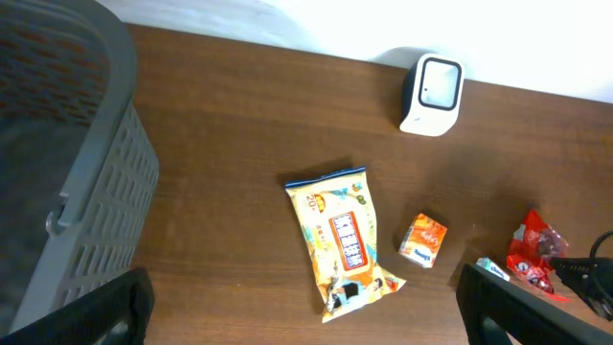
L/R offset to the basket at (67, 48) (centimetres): left 23.1
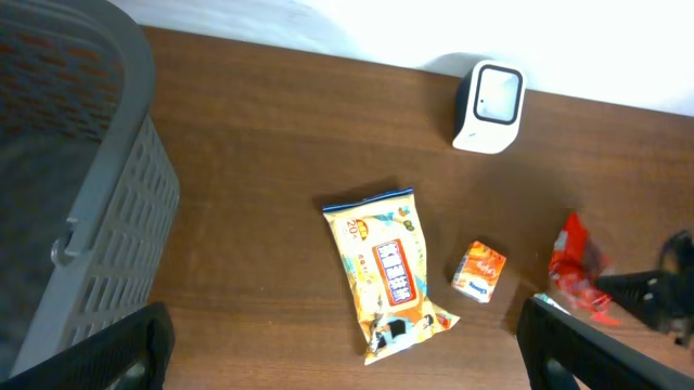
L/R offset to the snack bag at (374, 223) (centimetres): right 3.6
